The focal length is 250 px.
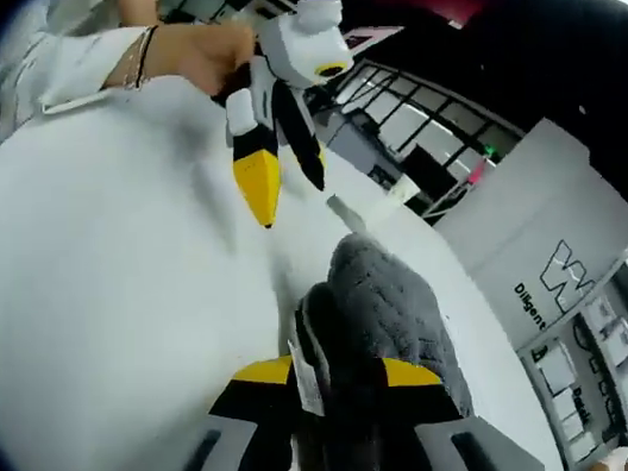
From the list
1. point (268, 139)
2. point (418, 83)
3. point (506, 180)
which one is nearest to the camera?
point (268, 139)

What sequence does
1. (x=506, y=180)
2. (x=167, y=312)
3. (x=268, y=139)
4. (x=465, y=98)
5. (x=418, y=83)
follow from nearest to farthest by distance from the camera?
(x=167, y=312), (x=268, y=139), (x=506, y=180), (x=465, y=98), (x=418, y=83)

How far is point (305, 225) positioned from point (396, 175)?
83.69 inches

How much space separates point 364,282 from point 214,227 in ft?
0.369

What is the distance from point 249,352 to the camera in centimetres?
12.5

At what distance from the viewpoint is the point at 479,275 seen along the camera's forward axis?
213.2 centimetres

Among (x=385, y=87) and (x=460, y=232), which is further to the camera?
(x=385, y=87)

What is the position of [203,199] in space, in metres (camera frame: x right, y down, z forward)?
(-0.089, -0.029, 0.187)

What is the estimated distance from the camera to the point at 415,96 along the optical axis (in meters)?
4.115

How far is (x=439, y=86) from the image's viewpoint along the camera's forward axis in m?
3.564

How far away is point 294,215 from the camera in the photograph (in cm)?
26.7

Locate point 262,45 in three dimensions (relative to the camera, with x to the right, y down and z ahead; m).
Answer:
(-0.045, -0.156, 0.160)

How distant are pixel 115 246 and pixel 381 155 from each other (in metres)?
2.174

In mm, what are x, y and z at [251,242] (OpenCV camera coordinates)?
(-49, 5, 193)

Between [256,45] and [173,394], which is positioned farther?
[256,45]

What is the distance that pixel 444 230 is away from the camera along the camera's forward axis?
2.462 meters

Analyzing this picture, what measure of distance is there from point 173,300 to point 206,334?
25mm

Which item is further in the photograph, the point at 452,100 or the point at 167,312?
the point at 452,100

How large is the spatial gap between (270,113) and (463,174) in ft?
12.173

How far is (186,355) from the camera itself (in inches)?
3.93

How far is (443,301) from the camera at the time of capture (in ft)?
1.356

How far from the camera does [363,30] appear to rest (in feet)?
1.828

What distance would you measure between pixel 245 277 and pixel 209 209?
0.208ft
